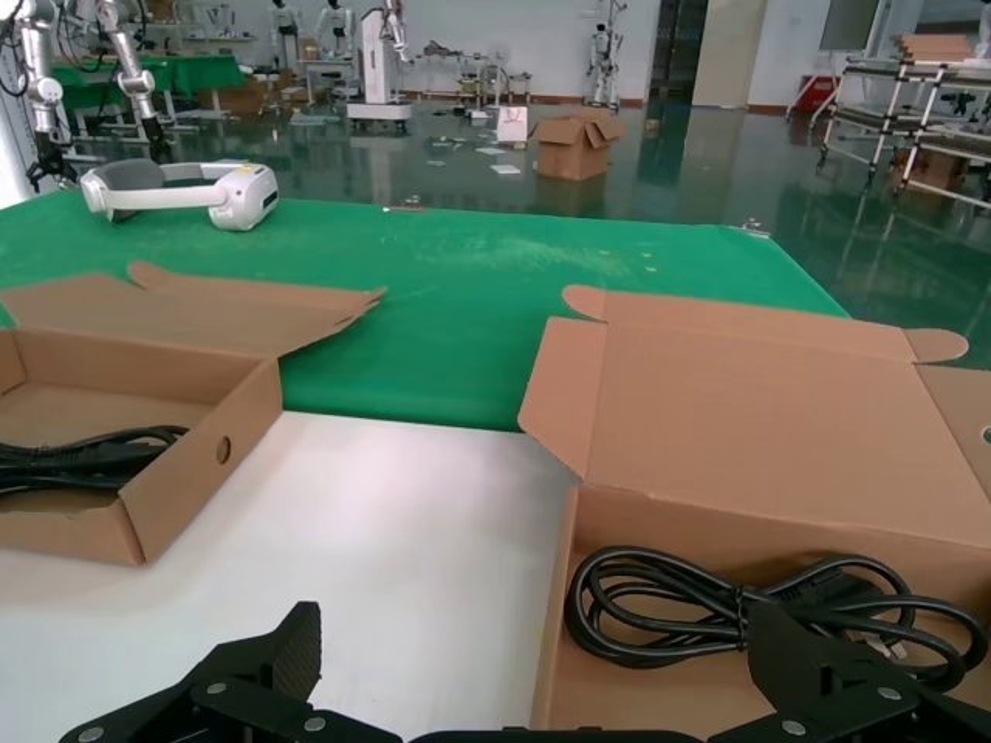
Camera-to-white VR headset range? Approximately 0.808 meters
